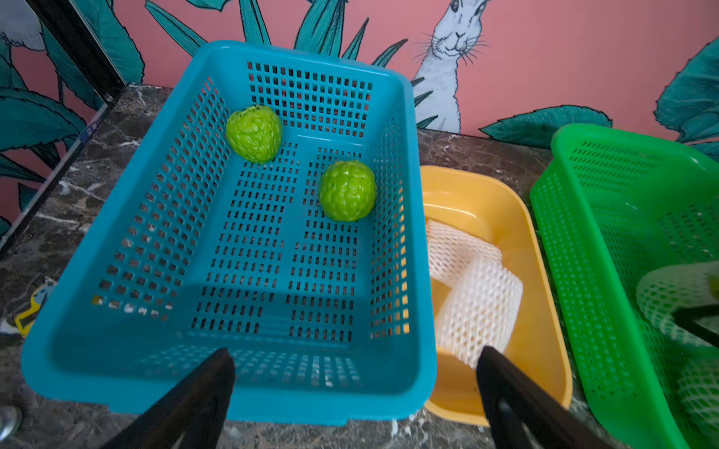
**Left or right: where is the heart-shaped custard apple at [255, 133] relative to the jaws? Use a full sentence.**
Compared with the jaws, the heart-shaped custard apple at [255, 133] is off to the left.

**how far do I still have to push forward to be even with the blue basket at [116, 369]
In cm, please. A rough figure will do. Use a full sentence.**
Depth-wise, along the approach, the blue basket at [116, 369] lies in front of the fingers by 4 cm.

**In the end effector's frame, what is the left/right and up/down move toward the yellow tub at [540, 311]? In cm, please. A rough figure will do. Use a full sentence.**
It's 19 cm right and 11 cm down in the gripper's frame.

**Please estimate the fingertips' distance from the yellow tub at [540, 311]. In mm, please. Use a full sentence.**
The distance separating the yellow tub at [540, 311] from the fingertips is 255 mm.

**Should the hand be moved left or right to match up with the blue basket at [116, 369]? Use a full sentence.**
Relative to the end effector, the blue basket at [116, 369] falls on the left.

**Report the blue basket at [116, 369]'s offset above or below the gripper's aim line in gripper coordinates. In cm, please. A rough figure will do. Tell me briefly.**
The gripper should go 6 cm down.

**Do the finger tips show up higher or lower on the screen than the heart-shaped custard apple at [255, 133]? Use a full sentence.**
In the image, the finger tips appear lower than the heart-shaped custard apple at [255, 133].

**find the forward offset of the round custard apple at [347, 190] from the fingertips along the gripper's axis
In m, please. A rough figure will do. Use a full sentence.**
The remaining forward travel before the fingers are even with the round custard apple at [347, 190] is 0.20 m.

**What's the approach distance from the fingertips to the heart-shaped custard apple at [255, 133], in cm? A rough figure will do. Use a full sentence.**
Moving straight along its axis, the tool tip reaches the level of the heart-shaped custard apple at [255, 133] after 26 cm.

